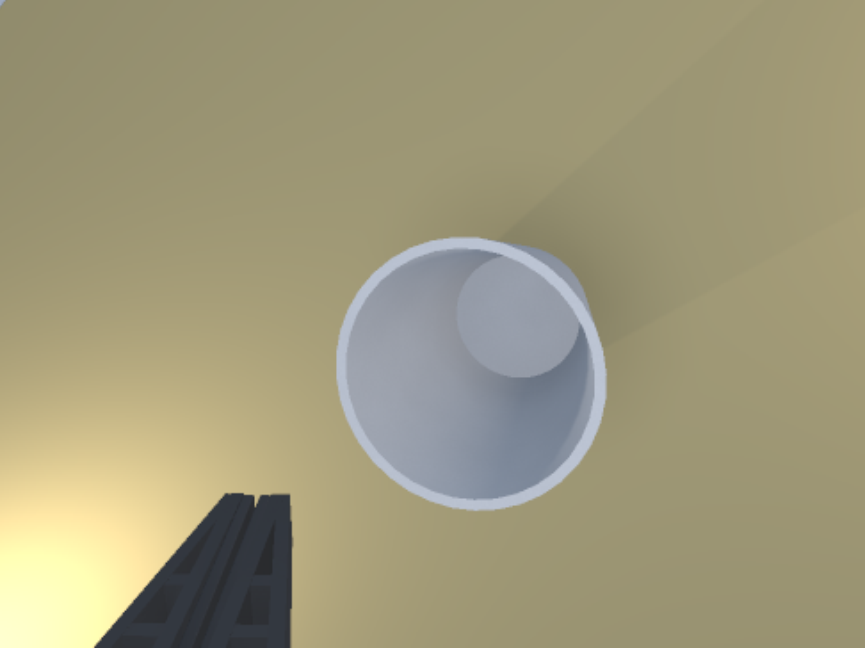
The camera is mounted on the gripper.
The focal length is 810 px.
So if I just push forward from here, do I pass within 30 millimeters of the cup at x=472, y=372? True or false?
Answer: False.
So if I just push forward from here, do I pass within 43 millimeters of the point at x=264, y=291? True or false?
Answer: False.
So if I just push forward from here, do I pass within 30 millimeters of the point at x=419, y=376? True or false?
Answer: False.
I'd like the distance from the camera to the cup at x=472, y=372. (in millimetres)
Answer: 299 millimeters.
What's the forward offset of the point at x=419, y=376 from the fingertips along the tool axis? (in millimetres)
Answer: 131 millimeters.
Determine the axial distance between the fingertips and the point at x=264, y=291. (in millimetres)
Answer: 199 millimeters.
